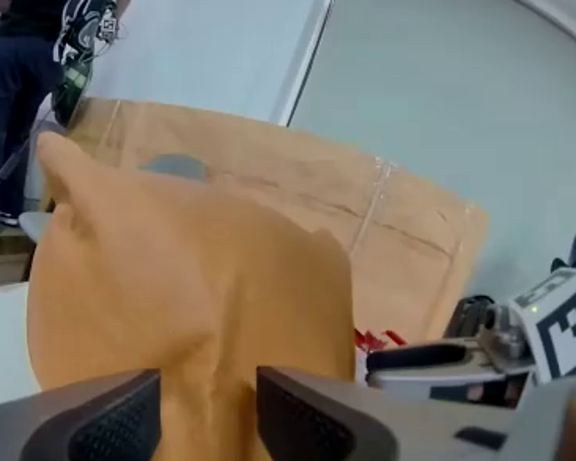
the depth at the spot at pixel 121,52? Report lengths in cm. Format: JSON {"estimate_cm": 96.0}
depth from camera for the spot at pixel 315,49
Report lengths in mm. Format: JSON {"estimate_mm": 1050}
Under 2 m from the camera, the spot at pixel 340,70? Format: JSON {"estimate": true}
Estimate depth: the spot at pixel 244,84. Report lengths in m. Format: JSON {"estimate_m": 0.893}
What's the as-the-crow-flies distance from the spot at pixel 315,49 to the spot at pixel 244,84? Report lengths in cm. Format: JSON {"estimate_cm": 45.1}
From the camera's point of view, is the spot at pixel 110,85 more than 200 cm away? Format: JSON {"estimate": false}
